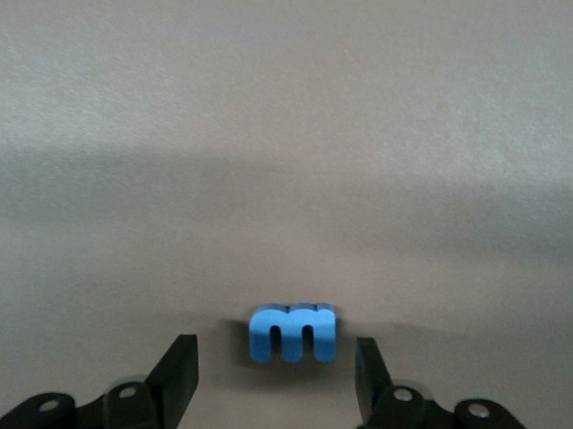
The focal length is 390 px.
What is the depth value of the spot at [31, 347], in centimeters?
~17.9 centimeters.
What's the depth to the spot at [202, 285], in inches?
~6.7 inches.
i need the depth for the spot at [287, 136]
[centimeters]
~16.1 centimeters.
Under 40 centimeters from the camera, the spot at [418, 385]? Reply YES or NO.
YES.
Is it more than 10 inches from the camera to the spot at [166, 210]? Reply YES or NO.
NO.
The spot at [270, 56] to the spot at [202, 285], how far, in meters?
~0.100 meters.
